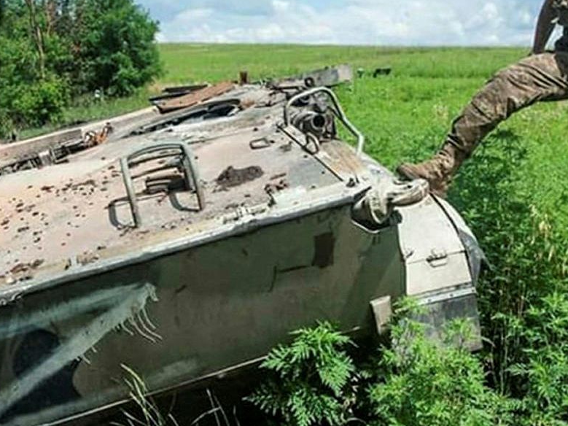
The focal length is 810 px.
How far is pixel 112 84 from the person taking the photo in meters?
31.2

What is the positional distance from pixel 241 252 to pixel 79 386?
0.72 metres

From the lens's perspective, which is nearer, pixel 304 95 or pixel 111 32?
pixel 304 95

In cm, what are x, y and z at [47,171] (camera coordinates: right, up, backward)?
(-116, 21, -399)

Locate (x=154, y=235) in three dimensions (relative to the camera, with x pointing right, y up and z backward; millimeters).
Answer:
(-438, -77, -2777)

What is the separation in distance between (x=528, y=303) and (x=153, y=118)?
262cm

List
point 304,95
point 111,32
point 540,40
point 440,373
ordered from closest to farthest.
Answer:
1. point 440,373
2. point 304,95
3. point 540,40
4. point 111,32

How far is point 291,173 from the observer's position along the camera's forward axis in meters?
3.14

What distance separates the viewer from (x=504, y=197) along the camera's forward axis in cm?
457

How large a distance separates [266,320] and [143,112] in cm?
323

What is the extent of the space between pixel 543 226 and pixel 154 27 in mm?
29343

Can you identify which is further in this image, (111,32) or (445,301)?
(111,32)

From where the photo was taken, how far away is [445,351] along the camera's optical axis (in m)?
2.85

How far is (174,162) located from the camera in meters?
3.43

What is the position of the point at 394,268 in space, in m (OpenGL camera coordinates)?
(0.41, -0.20, -3.00)

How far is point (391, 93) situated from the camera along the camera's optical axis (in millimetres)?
19133

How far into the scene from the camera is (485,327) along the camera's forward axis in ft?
13.1

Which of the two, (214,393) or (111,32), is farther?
(111,32)

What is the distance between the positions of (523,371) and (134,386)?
1.45 m

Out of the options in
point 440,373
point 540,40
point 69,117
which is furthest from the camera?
point 69,117

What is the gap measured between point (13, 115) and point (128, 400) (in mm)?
21612

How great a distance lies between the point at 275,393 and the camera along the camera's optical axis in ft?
9.85

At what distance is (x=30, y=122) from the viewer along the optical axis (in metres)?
23.9
